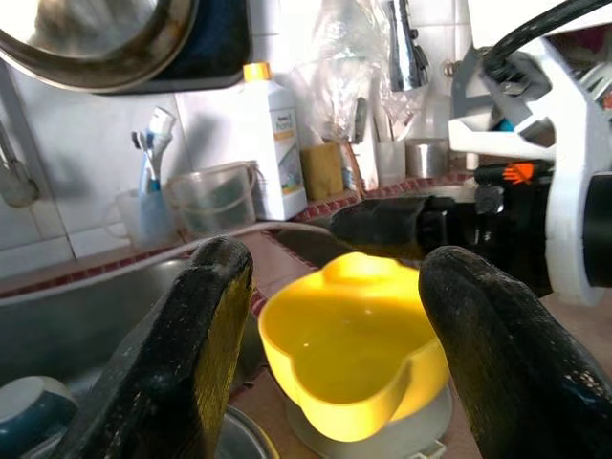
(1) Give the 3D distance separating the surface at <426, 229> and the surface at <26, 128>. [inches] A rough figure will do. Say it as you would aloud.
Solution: twenty-two inches
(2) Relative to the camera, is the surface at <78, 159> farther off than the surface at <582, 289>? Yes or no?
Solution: yes
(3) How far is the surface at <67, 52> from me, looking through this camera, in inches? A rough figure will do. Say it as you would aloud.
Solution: eighteen inches
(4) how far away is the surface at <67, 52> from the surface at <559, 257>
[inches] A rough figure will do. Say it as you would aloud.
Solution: twenty-one inches
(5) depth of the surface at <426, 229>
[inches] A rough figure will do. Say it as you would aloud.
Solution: seven inches
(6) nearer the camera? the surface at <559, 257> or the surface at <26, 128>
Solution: the surface at <559, 257>
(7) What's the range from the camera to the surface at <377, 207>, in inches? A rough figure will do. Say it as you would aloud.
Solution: eight inches
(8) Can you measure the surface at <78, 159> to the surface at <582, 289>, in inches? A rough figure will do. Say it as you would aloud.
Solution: twenty-three inches
